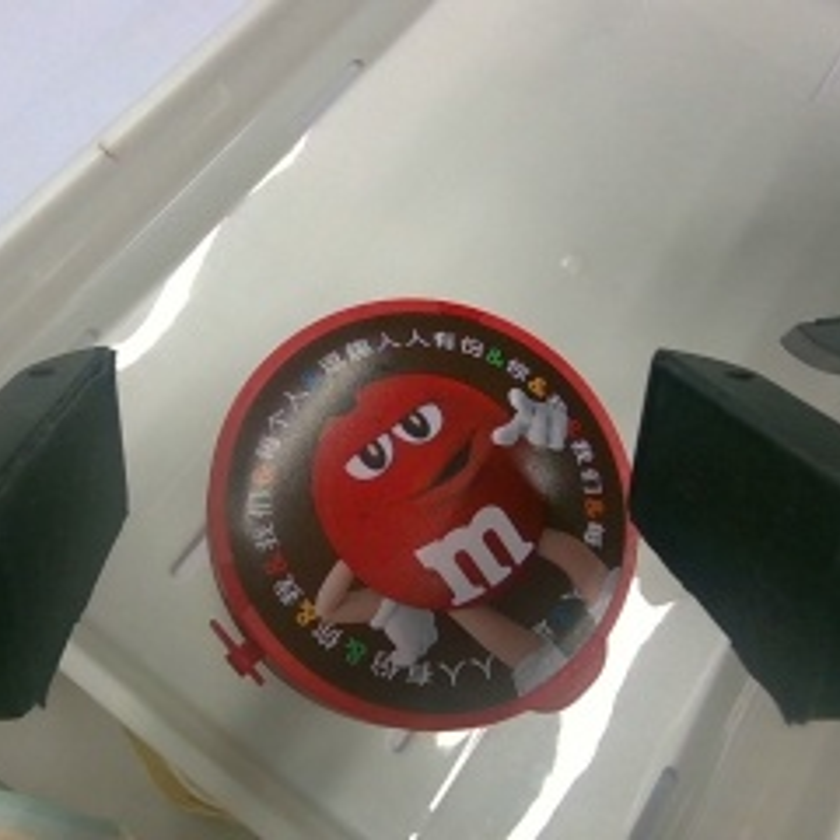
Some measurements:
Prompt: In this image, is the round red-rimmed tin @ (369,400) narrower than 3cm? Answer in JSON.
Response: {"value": false}

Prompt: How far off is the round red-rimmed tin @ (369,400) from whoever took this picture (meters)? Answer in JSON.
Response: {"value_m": 0.114}

